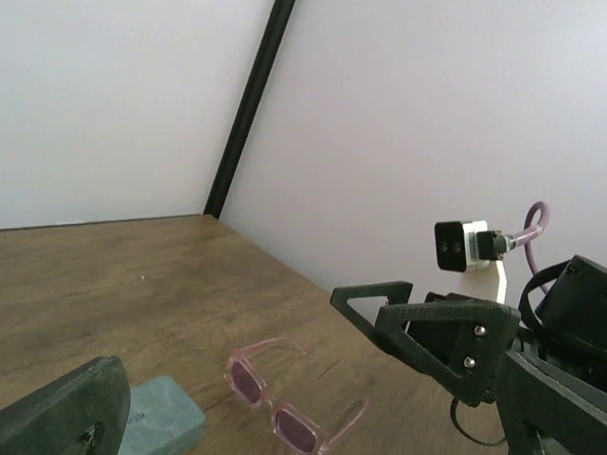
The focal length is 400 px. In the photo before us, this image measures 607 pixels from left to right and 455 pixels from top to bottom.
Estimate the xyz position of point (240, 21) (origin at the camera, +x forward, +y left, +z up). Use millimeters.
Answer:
(774, 121, 396)

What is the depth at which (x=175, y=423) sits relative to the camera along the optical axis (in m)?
0.344

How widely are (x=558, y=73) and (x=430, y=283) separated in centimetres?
39.0

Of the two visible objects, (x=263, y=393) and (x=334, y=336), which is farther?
(x=334, y=336)

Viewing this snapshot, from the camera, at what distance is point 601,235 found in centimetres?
58.2

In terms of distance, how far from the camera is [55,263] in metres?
0.546

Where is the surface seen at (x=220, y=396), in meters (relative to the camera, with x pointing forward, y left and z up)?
(0.438, 0.092, -0.186)

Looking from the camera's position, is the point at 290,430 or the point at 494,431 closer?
the point at 290,430

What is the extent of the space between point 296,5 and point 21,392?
0.806m

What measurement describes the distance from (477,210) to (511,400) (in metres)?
0.638

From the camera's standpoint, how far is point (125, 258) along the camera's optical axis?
2.041 ft

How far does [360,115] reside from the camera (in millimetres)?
770

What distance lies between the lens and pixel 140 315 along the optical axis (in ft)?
1.681

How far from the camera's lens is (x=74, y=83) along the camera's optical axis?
1.913 ft

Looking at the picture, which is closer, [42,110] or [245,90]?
[42,110]

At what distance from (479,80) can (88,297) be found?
67.0cm

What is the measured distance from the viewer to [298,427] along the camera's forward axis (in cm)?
40.0
